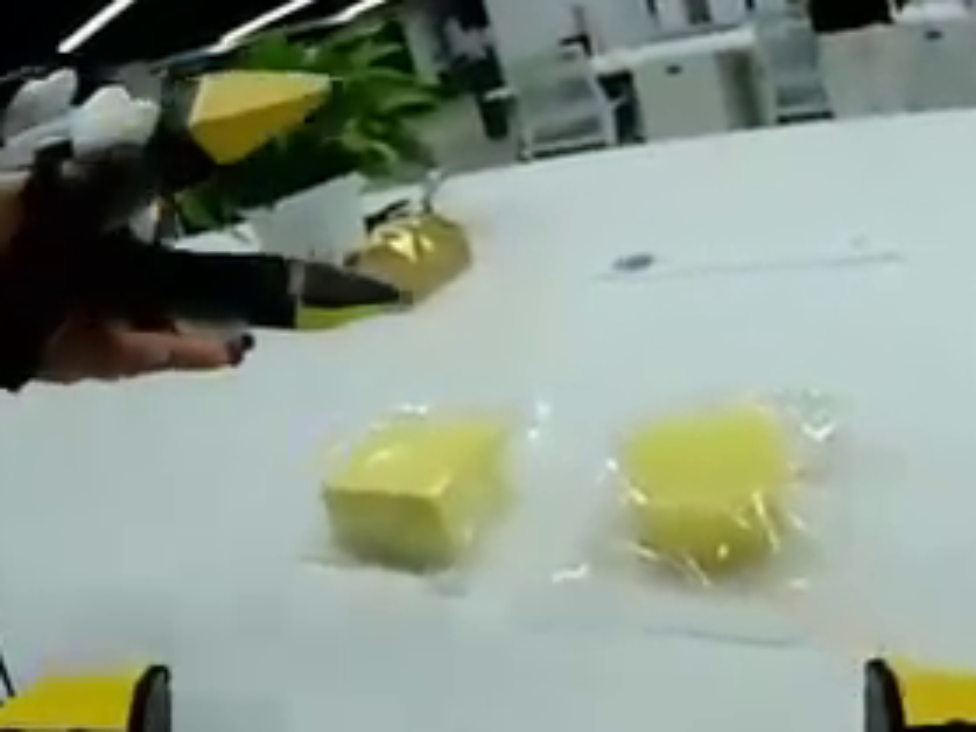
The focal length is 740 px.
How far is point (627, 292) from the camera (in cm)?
64.0
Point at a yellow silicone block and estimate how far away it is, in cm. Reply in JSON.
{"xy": [421, 485], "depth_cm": 36.8}
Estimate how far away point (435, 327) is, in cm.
68.9
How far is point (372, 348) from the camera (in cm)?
69.2
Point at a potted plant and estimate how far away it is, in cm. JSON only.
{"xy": [295, 187], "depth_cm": 87.2}
